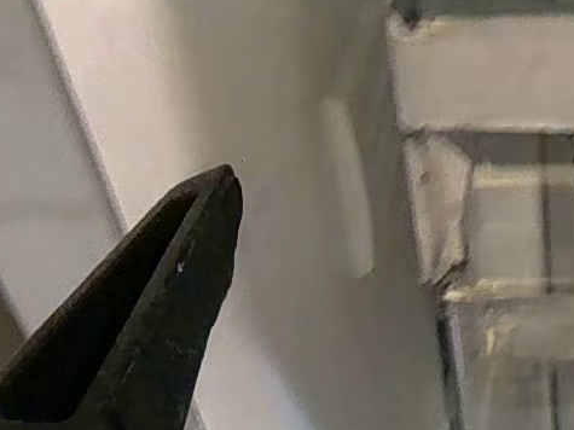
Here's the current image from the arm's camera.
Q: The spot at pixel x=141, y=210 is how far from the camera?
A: 0.141 m
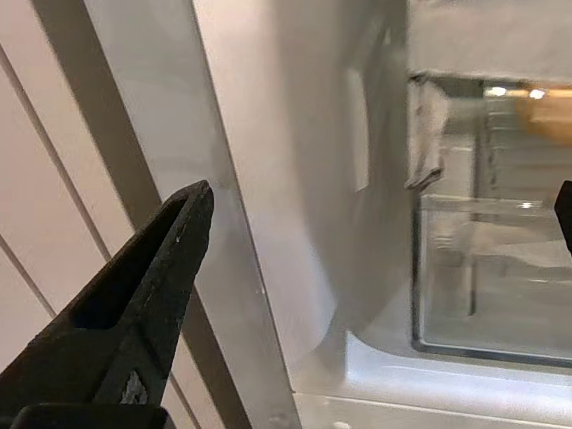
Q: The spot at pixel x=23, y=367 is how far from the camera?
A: 0.074 m
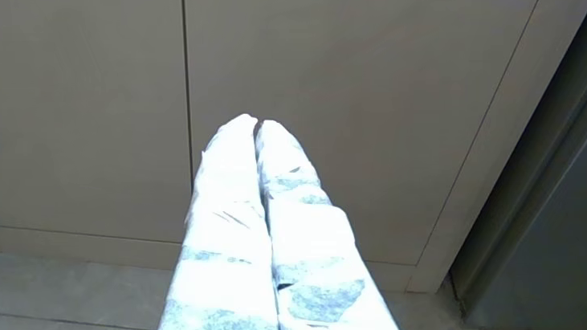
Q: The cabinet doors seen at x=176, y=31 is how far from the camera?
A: 0.757 m
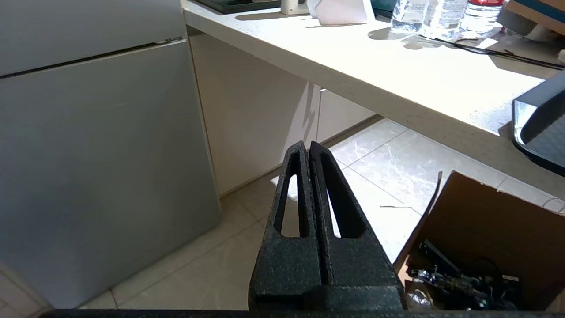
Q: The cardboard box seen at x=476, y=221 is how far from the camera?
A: 0.940 m
